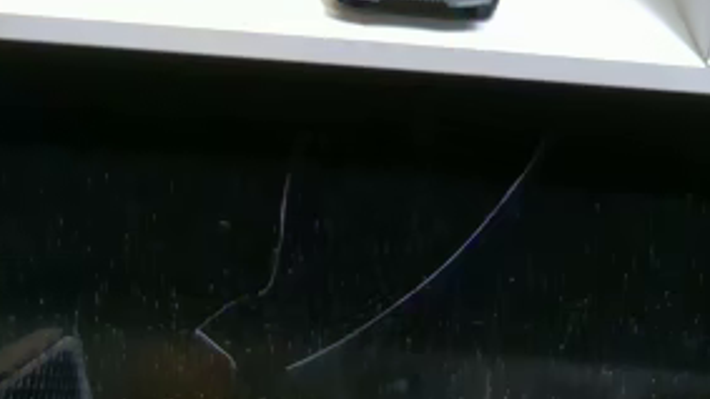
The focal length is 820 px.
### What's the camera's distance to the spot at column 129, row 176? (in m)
~0.378 m

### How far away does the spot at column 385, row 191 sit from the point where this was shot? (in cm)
~37.0 cm

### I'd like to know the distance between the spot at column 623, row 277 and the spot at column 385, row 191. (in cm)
~11.1 cm

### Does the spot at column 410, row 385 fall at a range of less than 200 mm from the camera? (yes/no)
no

